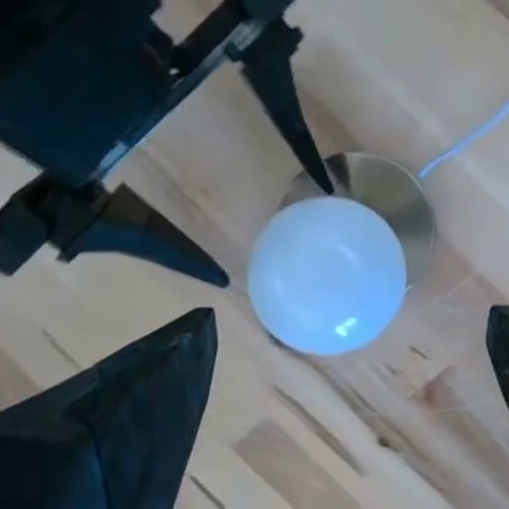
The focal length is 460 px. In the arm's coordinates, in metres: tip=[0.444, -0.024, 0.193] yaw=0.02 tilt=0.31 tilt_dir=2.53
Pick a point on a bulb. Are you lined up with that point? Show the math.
Bulb: pixel (327, 273)
Spot straight below the gripper: (385, 277)
Gap right in the picture ≈ -0.020 m
Gap up in the picture ≈ 0.001 m
Picture right, in the arm's axes = (cos(yaw), sin(yaw)) = (cos(0.02), sin(0.02)) = (1.000, 0.020)
Picture up, in the arm's axes = (-sin(yaw), cos(yaw)) = (-0.020, 1.000)
Move = gap right · picture right + gap up · picture up = -0.020 · (1.000, 0.020) + 0.001 · (-0.020, 1.000) = (-0.020, 0.001) m
Target = tip + move = (0.444, -0.024) + (-0.020, 0.001) = (0.424, -0.023) m
Length of the move = √((-0.020)² + 0.001²) = 0.02002 m
Lined up (within 0.02 m)? 0.02002 ≥ 0.02, so no
